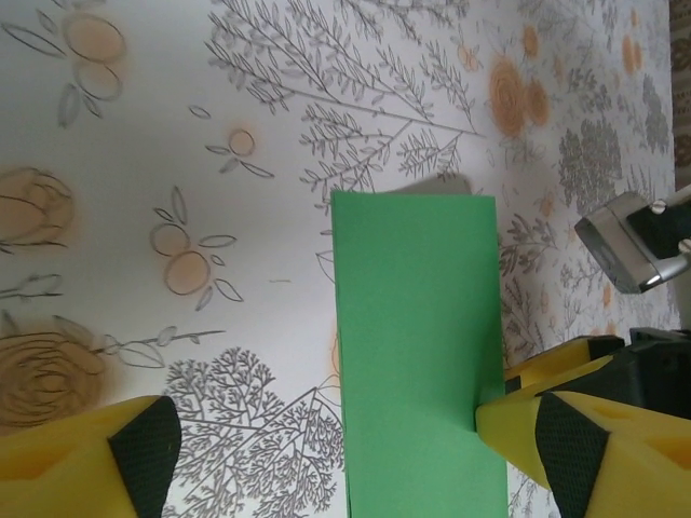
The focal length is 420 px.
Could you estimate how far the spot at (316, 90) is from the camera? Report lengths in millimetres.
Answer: ~147 mm
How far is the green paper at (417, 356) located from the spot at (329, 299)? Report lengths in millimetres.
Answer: ~51 mm
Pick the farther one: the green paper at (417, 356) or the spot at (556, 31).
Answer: The spot at (556, 31)
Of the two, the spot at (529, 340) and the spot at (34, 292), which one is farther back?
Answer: The spot at (529, 340)
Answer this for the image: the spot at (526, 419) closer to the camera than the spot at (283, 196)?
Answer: No
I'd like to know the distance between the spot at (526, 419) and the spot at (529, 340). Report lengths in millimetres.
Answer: ~103 mm
